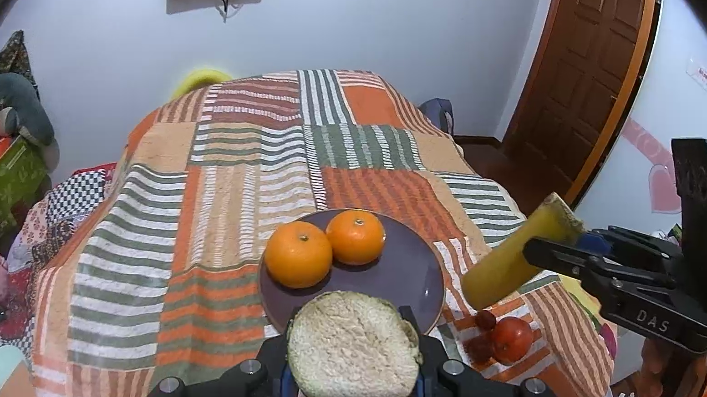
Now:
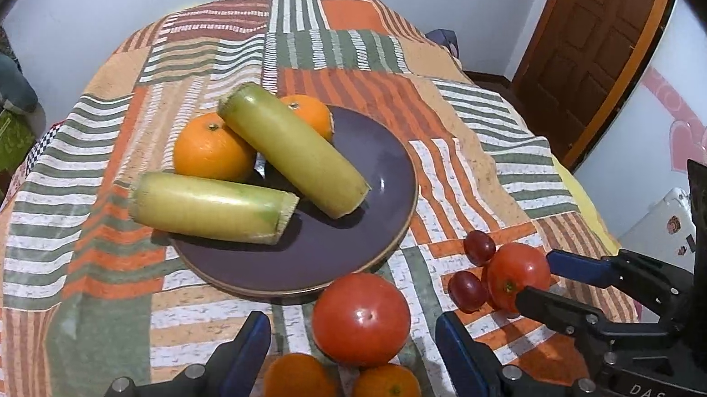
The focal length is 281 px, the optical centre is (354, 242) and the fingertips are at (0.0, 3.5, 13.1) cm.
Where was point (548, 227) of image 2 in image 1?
[534, 299]
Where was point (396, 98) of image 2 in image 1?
[418, 199]
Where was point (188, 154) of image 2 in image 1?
[286, 260]
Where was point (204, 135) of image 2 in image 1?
[297, 244]
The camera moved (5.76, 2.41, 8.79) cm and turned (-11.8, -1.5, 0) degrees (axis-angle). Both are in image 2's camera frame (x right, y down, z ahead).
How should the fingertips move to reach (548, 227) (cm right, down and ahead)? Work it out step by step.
Match in image 1: (534, 299)
Lens distortion: too large to triangulate
Depth ≈ 21.4 cm
Right of the camera ≈ 18.0 cm
Down from the camera ≈ -1.5 cm
From the fingertips = (right, down, depth) - fingertips = (18.0, -1.5, 21.4) - (0.0, 3.5, 13.1) = (18.0, -5.0, 8.3) cm
Between the fingers? no
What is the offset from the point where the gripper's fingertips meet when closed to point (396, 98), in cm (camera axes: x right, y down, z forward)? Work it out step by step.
Match in image 1: (418, 199)
Lens distortion: too large to triangulate
Depth ≈ 28.6 cm
Right of the camera ≈ 4.7 cm
Down from the camera ≈ -16.4 cm
From the fingertips = (right, down, depth) - fingertips = (4.7, -16.4, 28.6) - (0.0, 3.5, 13.1) = (4.7, -19.9, 15.5) cm
Between the fingers? no
